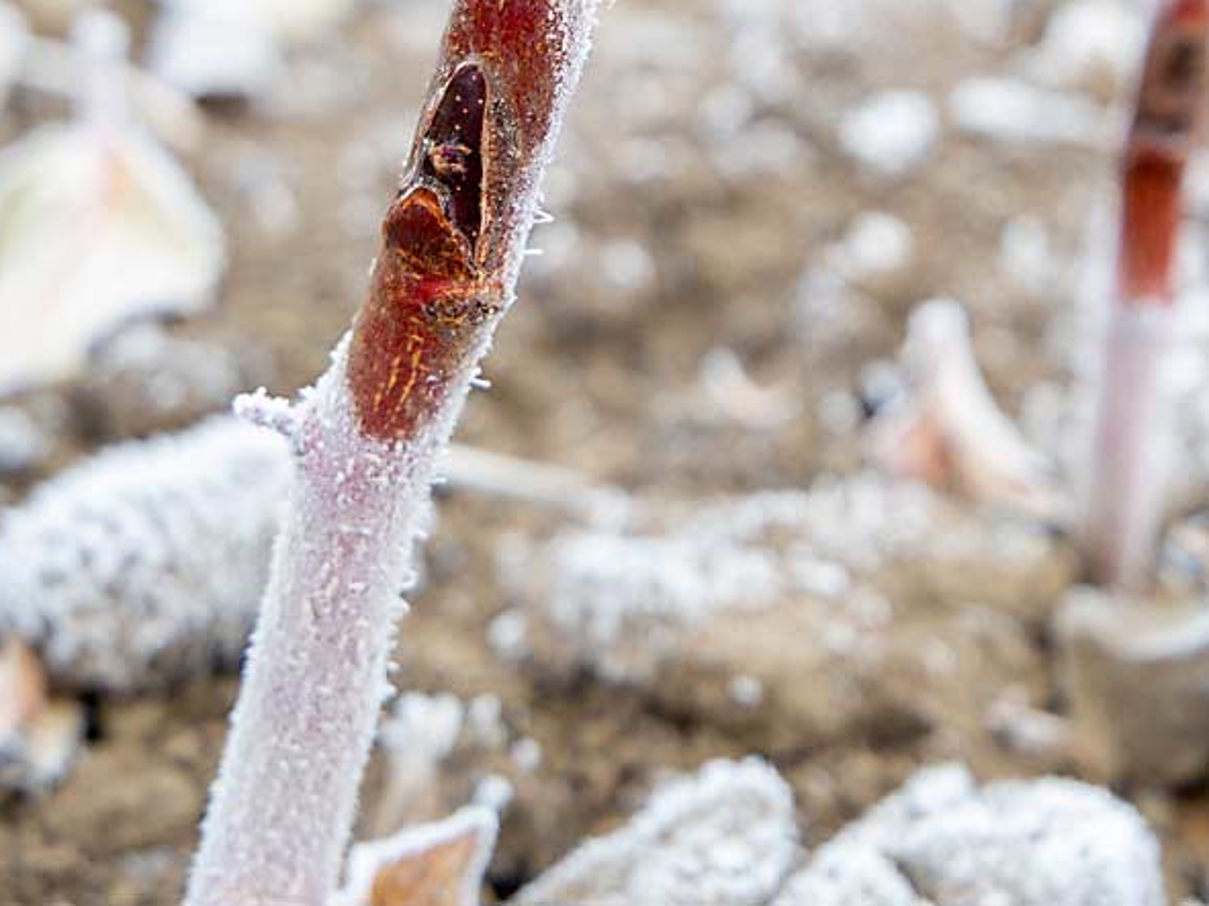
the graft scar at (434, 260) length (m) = 0.033
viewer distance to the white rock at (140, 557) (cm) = 34.5
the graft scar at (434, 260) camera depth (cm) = 26.5
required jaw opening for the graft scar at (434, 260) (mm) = 11
